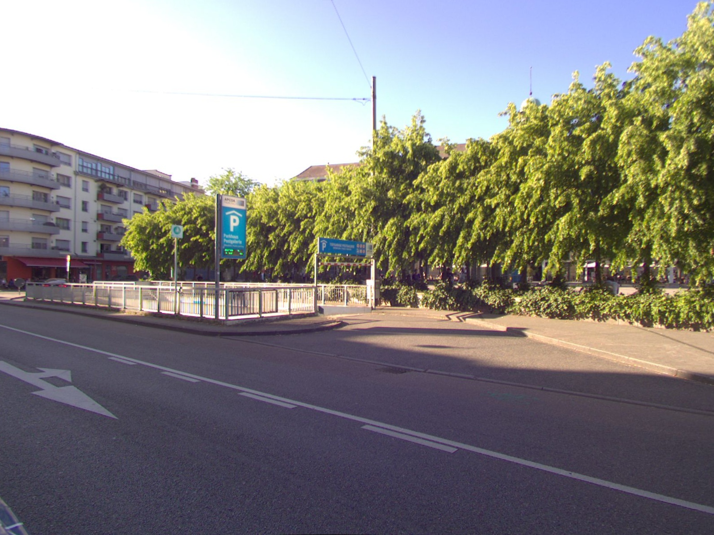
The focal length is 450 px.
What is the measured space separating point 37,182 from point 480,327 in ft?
191

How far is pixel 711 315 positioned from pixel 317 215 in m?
18.9

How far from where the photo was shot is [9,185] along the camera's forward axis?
50.1 m

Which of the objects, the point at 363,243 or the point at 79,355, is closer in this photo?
the point at 79,355

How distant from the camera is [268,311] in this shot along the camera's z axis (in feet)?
47.5

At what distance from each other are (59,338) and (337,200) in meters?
15.4

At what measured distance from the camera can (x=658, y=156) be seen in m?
11.4

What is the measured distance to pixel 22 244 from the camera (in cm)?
5112

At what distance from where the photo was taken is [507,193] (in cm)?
1563

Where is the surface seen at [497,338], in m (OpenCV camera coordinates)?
(3.52, 1.73, 11.47)

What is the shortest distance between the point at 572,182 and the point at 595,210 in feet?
3.91

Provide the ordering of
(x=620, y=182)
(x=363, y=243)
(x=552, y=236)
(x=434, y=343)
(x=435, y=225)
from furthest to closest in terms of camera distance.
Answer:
1. (x=363, y=243)
2. (x=435, y=225)
3. (x=552, y=236)
4. (x=620, y=182)
5. (x=434, y=343)

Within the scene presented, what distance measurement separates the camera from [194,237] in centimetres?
3262

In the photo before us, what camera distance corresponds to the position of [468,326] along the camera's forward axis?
1370cm

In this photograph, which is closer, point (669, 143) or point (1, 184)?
point (669, 143)

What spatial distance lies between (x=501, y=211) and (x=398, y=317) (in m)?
5.36

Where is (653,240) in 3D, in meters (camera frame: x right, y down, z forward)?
(7.71, -0.67, 12.11)

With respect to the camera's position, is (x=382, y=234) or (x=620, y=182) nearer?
(x=620, y=182)

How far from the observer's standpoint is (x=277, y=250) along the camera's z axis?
28259 mm

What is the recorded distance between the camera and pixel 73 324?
46.9ft

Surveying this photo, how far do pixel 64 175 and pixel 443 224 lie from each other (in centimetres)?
5853

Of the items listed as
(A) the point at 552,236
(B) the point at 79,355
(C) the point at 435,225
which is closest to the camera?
(B) the point at 79,355

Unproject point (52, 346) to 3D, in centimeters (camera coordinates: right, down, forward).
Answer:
(-664, 168, 936)
